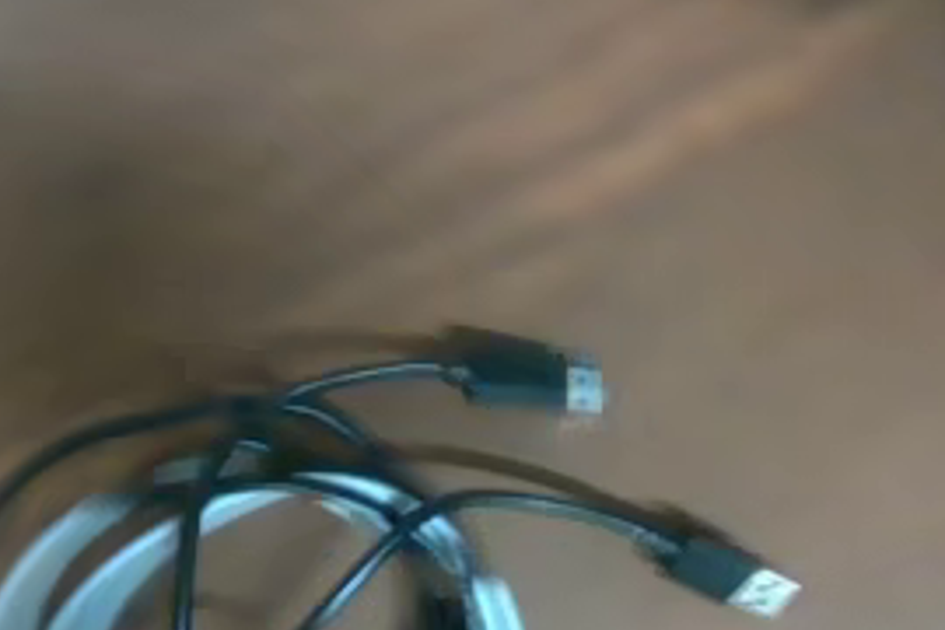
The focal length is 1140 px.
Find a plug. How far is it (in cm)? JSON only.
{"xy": [516, 369], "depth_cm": 30.9}
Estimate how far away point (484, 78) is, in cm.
32.6
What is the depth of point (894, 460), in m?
0.316
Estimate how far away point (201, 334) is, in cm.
30.3
